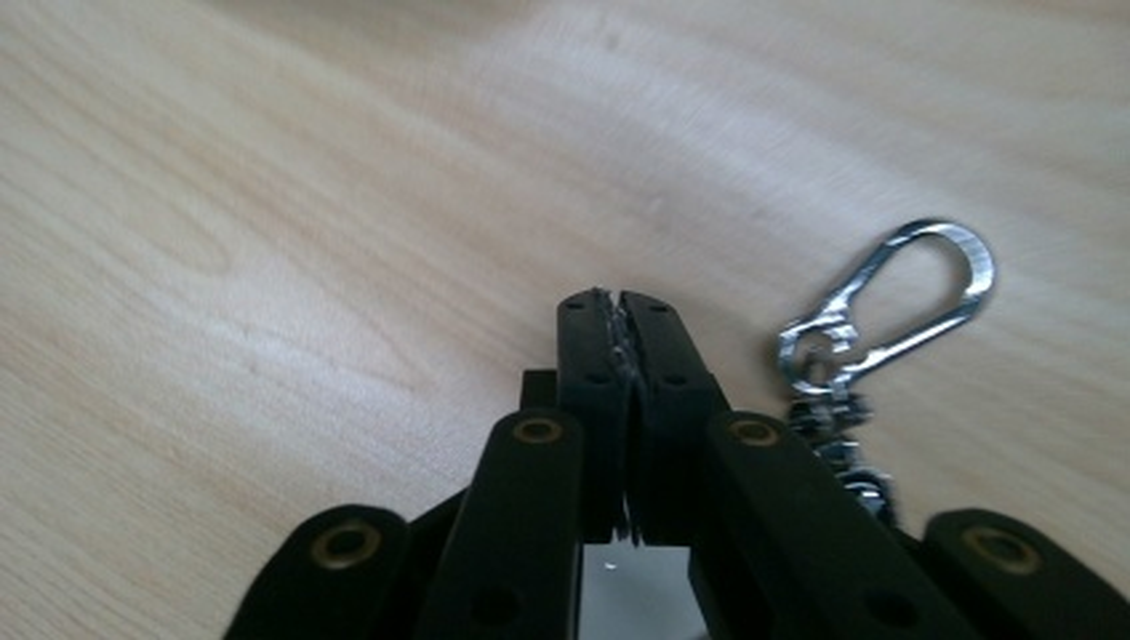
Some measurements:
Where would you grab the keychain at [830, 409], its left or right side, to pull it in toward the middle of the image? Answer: Left
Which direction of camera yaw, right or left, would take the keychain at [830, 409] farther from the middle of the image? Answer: Left
